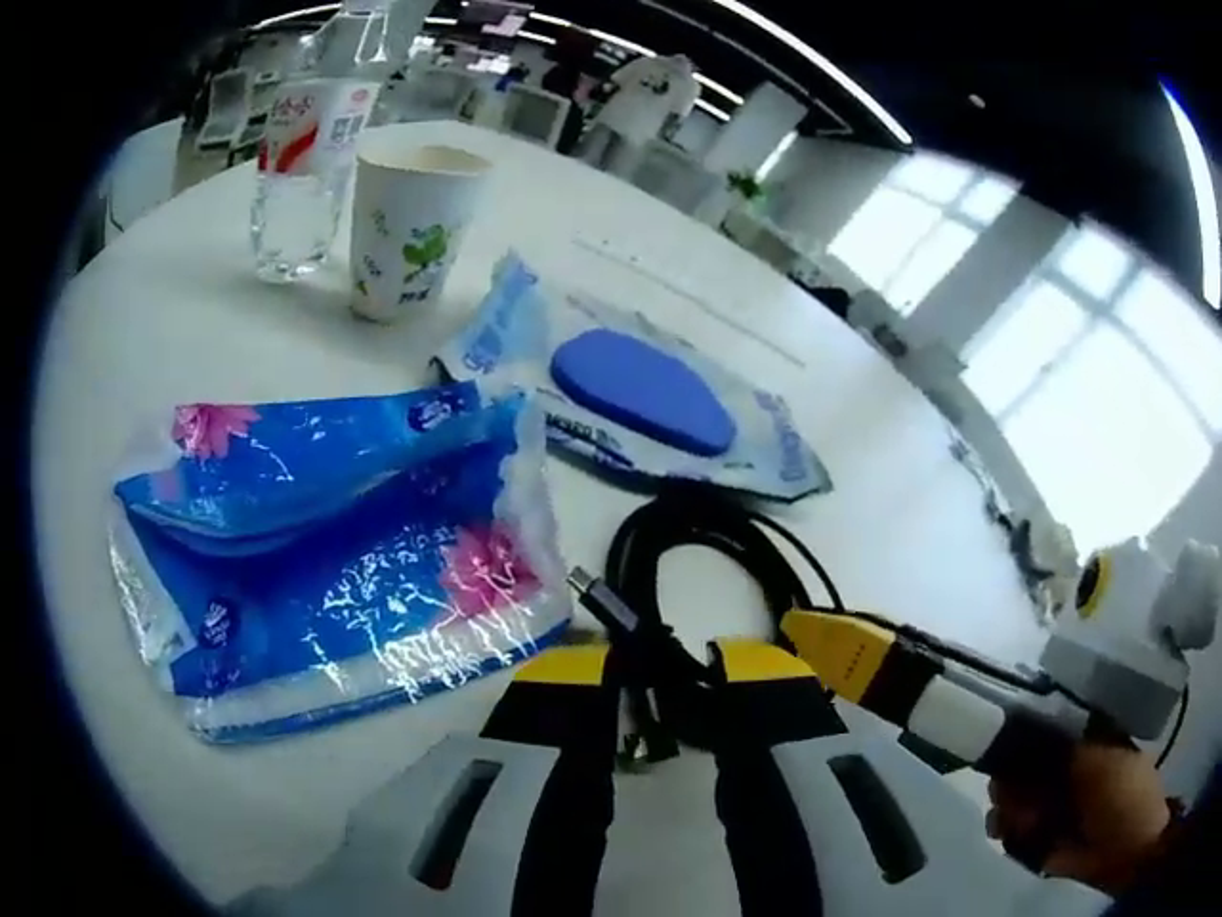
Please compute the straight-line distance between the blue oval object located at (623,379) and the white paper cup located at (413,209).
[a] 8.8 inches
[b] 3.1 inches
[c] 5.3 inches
[c] 5.3 inches
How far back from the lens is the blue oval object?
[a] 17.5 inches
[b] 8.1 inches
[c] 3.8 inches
[b] 8.1 inches
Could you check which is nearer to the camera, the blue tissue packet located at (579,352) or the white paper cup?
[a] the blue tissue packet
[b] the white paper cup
[b] the white paper cup
